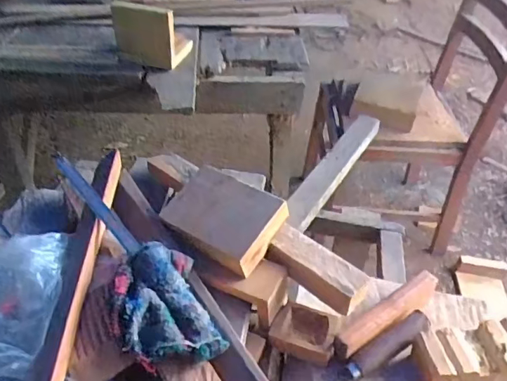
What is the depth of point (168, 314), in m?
0.531
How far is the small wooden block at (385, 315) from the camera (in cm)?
65.3
